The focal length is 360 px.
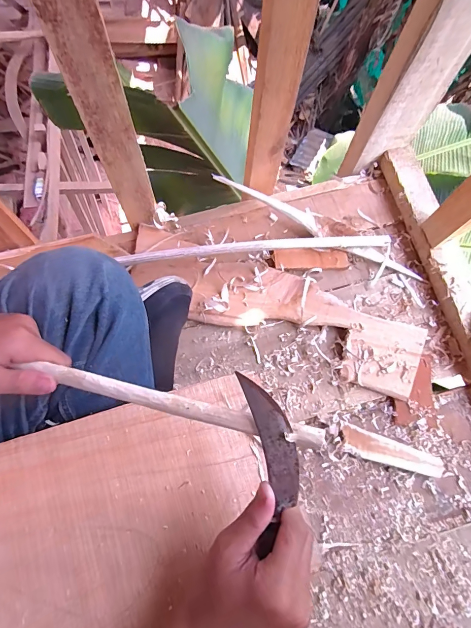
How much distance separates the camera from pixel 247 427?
0.832 ft

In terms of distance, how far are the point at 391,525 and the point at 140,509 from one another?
0.352m

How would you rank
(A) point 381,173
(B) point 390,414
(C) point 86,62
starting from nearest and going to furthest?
(C) point 86,62 → (B) point 390,414 → (A) point 381,173

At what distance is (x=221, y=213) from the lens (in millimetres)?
614

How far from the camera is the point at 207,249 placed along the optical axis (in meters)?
0.524

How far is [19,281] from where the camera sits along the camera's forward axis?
35.3 centimetres

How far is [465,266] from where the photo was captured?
0.564 m

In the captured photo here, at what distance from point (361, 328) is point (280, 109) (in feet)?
1.042

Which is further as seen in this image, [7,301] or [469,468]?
[469,468]

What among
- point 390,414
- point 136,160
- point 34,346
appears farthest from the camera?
point 390,414

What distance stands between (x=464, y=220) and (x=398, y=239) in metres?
0.116

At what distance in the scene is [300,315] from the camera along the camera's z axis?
545 mm

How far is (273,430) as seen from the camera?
0.803 feet

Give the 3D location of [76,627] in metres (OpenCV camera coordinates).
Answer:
(-0.126, 0.248, 0.285)

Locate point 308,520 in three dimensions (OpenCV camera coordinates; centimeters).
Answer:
(9.8, 27.6, 48.3)

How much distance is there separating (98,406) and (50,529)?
0.344 feet

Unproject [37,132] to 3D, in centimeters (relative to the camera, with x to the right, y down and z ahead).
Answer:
(-101.9, -93.5, 185.7)

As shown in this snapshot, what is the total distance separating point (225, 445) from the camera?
35.3cm

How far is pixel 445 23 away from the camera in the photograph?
418 millimetres

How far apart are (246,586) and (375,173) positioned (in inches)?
25.35

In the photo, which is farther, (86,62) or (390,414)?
(390,414)

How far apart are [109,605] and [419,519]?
0.401m

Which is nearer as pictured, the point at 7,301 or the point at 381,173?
the point at 7,301
